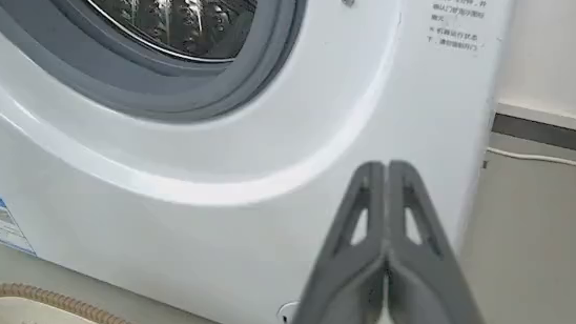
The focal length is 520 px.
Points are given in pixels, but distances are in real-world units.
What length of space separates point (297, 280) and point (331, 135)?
0.181m

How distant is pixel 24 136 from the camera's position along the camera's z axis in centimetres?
55.4

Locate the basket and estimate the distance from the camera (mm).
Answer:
(20, 297), 552 mm

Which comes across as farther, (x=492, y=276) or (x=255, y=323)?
(x=492, y=276)

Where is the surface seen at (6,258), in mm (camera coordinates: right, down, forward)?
(-388, 134, 787)

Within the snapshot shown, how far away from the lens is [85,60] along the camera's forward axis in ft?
1.647

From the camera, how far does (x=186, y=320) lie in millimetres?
675

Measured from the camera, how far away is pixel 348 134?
0.369 m

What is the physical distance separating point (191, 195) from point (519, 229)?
503 mm

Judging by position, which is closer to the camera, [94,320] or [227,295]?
[94,320]

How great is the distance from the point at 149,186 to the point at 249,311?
181 mm

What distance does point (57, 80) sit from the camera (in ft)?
1.670

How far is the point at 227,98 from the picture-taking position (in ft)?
1.376

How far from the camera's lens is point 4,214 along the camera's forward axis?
695 millimetres

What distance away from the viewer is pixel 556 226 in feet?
2.416

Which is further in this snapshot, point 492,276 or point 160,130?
point 492,276

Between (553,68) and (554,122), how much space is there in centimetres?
10.2

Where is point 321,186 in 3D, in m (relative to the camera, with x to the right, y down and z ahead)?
(0.026, 0.019, 0.404)
